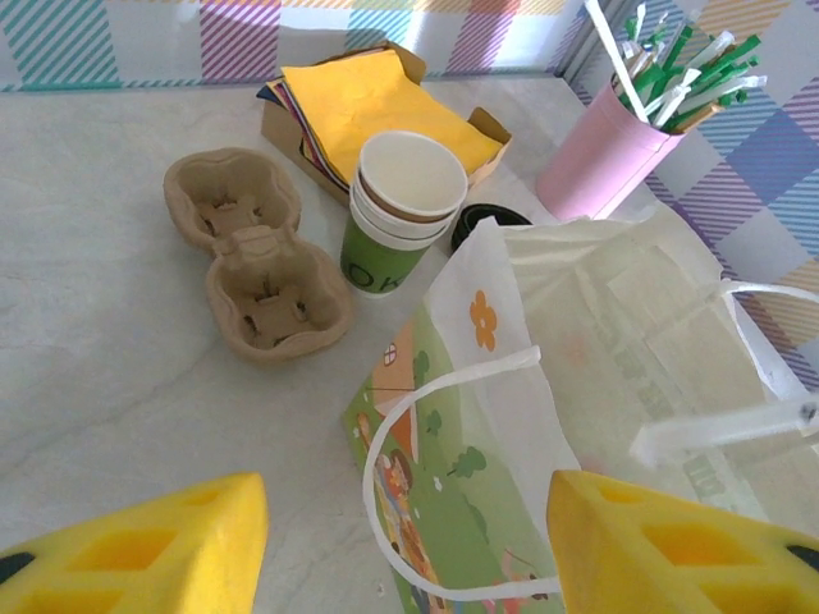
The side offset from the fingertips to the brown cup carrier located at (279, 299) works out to 10.8 cm to the left.
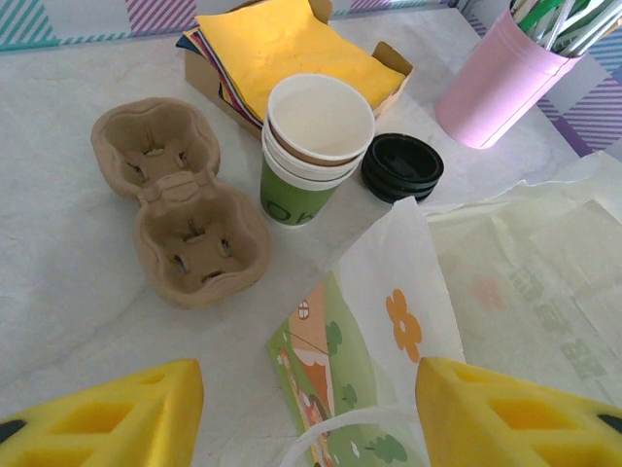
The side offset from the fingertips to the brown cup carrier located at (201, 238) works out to 10.0 cm to the left.
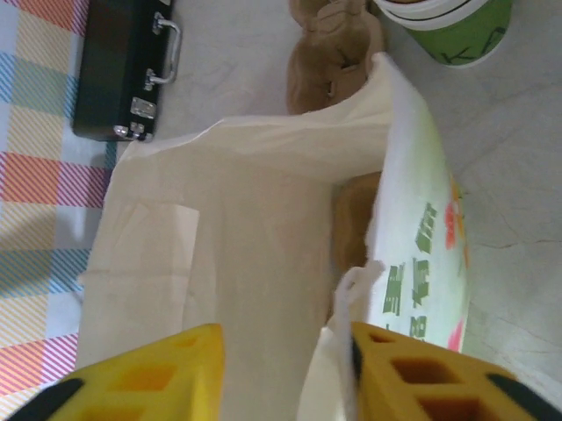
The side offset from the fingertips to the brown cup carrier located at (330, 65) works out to 5.5 cm to the right.
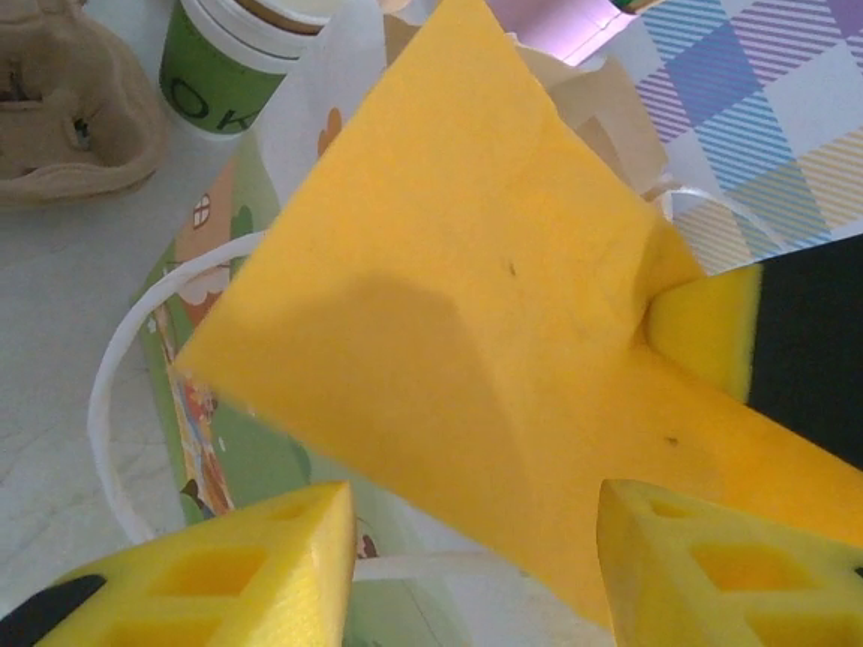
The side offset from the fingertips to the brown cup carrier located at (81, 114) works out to 21.9 cm to the left.
